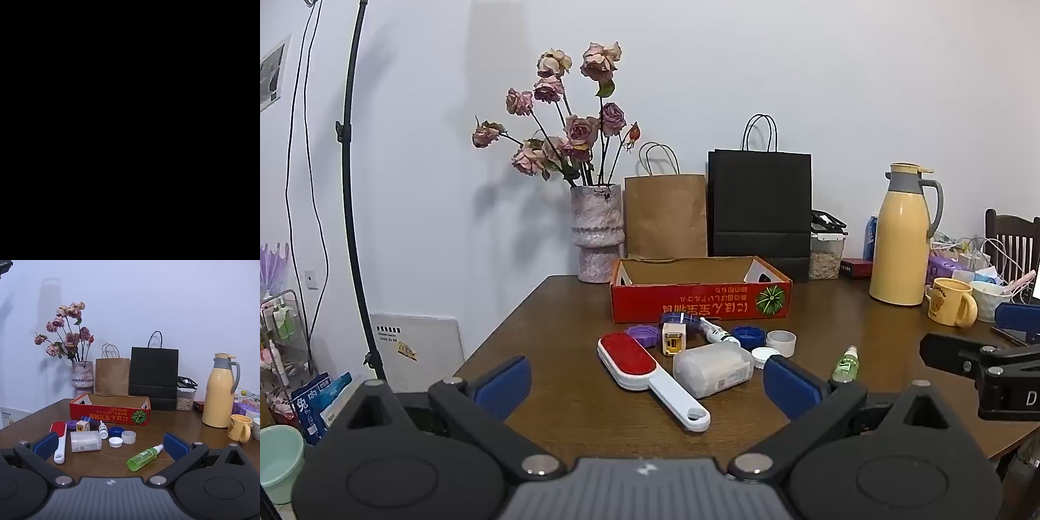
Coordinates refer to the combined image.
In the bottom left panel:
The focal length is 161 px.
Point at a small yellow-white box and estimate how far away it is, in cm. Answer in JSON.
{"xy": [82, 425], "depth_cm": 51.0}
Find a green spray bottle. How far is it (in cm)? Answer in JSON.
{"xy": [143, 457], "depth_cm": 35.0}
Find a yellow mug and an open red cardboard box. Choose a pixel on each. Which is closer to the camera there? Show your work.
Yellow mug: at (240, 431), depth: about 41.9 cm
Open red cardboard box: at (109, 415), depth: about 62.2 cm
Depths: 41.9 < 62.2
Closer to the camera: yellow mug
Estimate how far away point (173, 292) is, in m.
0.772
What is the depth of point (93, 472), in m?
0.331
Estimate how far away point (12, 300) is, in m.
1.011
